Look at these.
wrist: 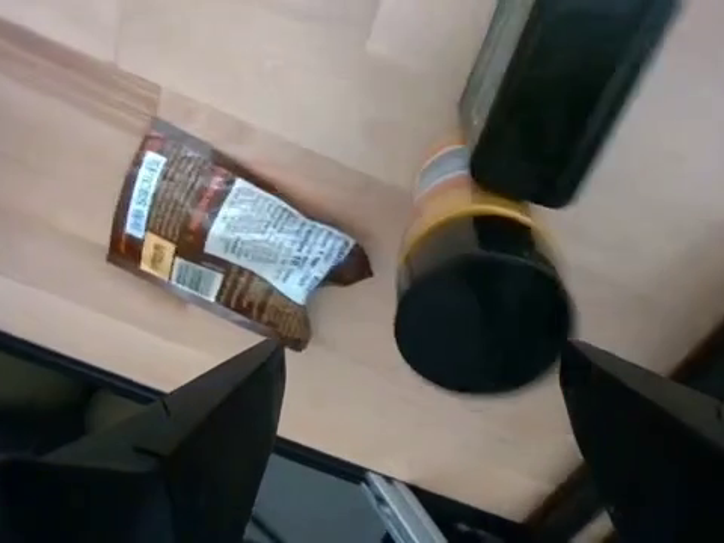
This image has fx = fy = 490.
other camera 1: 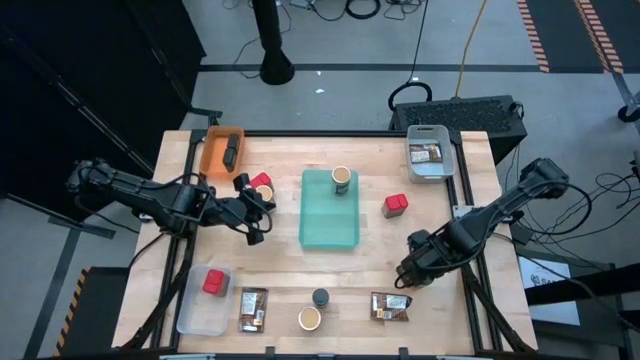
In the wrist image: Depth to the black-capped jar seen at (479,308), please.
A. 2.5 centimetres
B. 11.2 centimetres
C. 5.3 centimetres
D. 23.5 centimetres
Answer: B
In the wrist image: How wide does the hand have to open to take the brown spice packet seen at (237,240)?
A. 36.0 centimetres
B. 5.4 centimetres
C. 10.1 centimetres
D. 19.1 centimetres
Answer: C
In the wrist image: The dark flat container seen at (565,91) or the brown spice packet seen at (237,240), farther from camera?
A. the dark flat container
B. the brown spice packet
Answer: B
